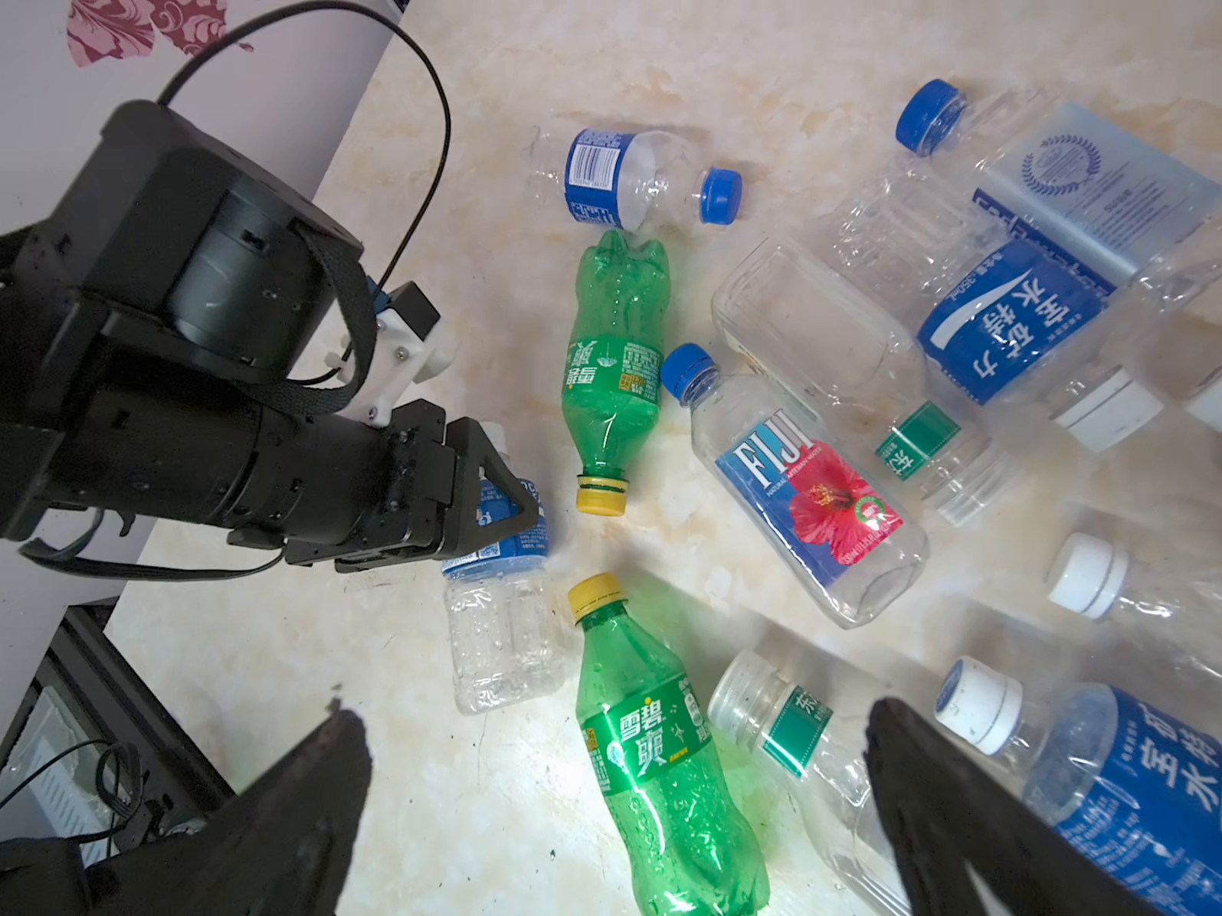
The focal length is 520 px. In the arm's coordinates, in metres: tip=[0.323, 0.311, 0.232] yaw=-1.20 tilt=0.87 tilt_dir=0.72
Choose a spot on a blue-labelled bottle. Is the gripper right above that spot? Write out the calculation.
Blue-labelled bottle: pixel (854, 550)
Spot straight below the gripper: (749, 662)
Gap right in the picture: about 0.055 m
Gap up in the picture: about 0.047 m
Picture right, in the arm's axes = (cos(yaw), sin(yaw)) = (cos(-1.20), sin(-1.20)) = (0.362, -0.932)
Picture up, in the arm's axes = (-sin(yaw), cos(yaw)) = (0.932, 0.362)
Move = gap right * picture right + gap up * picture up = 0.055 * (0.362, -0.932) + 0.047 * (0.932, 0.362) = (0.064, -0.034) m
Goal = tip + move = (0.323, 0.311) + (0.064, -0.034) = (0.387, 0.277) m
Distance to move = sqrt(0.064^2 + (-0.034)^2) = 0.072 m
Lined up (within 0.02 m)? 0.072 >= 0.02, so no
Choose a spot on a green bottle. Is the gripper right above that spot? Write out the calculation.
Green bottle: pixel (691, 844)
Spot straight below the gripper: (749, 662)
Gap right in the picture: about -0.029 m
Gap up in the picture: about -0.070 m
Picture right, in the arm's axes = (cos(yaw), sin(yaw)) = (cos(-1.20), sin(-1.20)) = (0.362, -0.932)
Picture up, in the arm's axes = (-sin(yaw), cos(yaw)) = (0.932, 0.362)
Move = gap right * picture right + gap up * picture up = -0.029 * (0.362, -0.932) + (-0.070) * (0.932, 0.362) = (-0.076, 0.002) m
Goal = tip + move = (0.323, 0.311) + (-0.076, 0.002) = (0.247, 0.313) m
Distance to move = sqrt((-0.076)^2 + 0.002^2) = 0.076 m
Lined up (within 0.02 m)? 0.076 >= 0.02, so no
